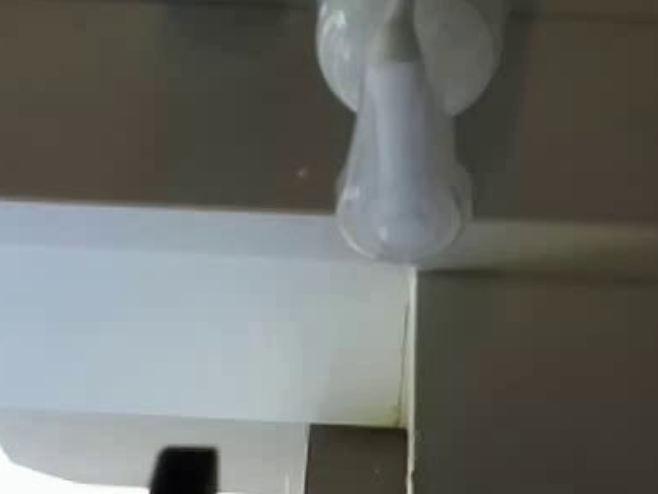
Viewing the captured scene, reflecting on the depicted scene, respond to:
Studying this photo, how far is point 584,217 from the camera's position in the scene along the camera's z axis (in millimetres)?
359

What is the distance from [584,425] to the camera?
33.6cm

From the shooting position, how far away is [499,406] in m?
0.341

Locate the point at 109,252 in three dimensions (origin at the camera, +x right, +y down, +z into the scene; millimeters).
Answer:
(-66, 2, 374)

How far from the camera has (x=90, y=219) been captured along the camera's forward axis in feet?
1.195

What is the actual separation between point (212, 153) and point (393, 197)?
140mm

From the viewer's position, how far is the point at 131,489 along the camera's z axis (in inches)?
24.43

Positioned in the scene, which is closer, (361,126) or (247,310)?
(361,126)

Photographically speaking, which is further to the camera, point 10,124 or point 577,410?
point 10,124

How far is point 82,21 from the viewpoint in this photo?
0.426 meters

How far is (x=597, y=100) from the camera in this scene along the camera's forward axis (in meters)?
0.398

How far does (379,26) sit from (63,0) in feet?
0.647

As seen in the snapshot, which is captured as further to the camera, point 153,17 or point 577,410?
point 153,17

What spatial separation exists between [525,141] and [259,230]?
0.284 feet

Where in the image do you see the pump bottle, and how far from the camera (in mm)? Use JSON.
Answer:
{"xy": [403, 7], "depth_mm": 271}

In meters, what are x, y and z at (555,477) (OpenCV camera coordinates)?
(0.060, 0.061, 0.325)

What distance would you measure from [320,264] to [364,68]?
115 millimetres

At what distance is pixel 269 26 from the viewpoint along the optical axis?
16.68 inches
